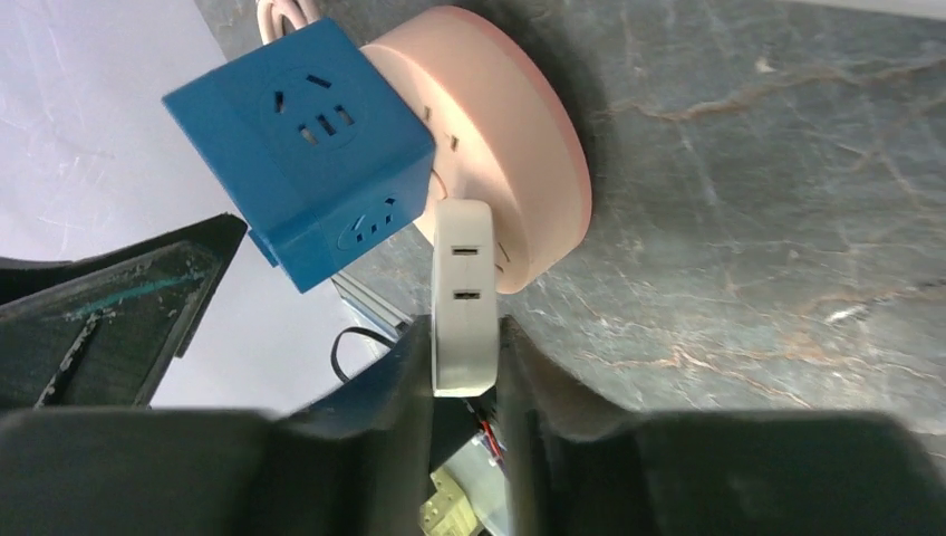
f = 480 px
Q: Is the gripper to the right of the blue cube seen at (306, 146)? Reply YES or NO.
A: YES.
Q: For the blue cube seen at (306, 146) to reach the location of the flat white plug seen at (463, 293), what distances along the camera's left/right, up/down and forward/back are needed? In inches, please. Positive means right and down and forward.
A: +1.8, +1.6, -0.4
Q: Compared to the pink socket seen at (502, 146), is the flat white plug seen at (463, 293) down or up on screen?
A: down
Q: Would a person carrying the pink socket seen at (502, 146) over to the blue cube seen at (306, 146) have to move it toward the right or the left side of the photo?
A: left
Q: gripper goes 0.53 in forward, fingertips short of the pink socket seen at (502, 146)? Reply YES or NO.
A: YES.
